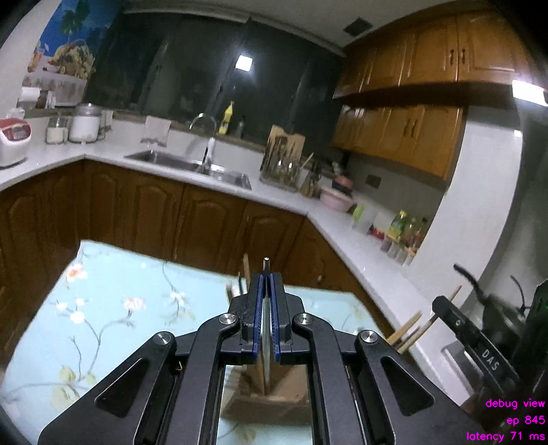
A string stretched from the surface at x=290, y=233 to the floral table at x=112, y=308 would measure 1.09 metres.
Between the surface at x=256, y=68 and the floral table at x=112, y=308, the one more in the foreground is the floral table at x=112, y=308.
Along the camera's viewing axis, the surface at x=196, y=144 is 1.48 metres out.
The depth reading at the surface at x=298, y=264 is 1.19 metres.
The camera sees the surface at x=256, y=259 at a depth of 1.33 metres.
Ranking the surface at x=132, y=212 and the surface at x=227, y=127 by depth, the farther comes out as the surface at x=227, y=127.
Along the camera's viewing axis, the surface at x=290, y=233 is 1.28 metres out.
